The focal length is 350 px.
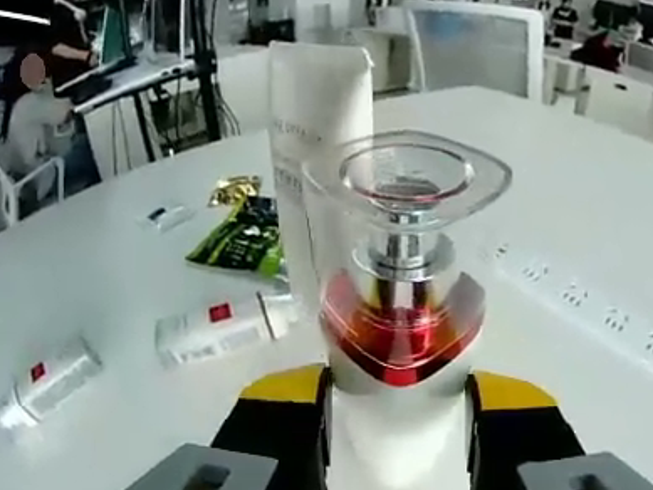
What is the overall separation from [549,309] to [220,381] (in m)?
0.239

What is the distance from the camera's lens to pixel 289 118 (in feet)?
0.342

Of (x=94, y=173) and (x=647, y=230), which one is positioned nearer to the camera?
(x=647, y=230)

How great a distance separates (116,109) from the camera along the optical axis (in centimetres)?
147.6

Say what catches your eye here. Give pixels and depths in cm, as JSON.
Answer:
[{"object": "white pump bottle", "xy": [402, 292], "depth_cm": 8.0}, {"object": "white tube", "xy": [319, 133], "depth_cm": 9.3}]

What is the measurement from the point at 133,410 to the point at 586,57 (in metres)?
2.359

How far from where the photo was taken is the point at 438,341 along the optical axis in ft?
0.278

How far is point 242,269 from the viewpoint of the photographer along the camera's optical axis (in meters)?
0.302

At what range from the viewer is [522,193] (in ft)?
1.181

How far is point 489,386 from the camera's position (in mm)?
90

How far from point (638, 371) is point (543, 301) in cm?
9.7

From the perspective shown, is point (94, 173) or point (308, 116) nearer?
point (308, 116)

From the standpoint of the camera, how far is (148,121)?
147.6cm

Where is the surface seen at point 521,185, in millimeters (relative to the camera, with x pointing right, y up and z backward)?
(232, 69, -376)

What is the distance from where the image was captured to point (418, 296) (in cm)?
8.0

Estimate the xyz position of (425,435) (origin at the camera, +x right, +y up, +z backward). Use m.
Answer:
(0.031, -0.068, -0.109)

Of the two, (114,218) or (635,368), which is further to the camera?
(114,218)

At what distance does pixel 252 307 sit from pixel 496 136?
48.0cm
